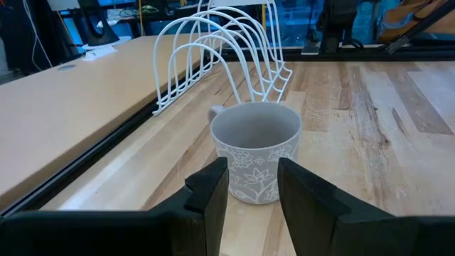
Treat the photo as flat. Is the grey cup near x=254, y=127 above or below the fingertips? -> above
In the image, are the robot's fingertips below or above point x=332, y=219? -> above
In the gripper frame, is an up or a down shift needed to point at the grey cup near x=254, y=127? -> down
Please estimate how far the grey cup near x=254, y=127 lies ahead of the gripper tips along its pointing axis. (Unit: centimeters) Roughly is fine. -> 18
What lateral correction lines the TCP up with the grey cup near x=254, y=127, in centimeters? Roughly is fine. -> 2 right
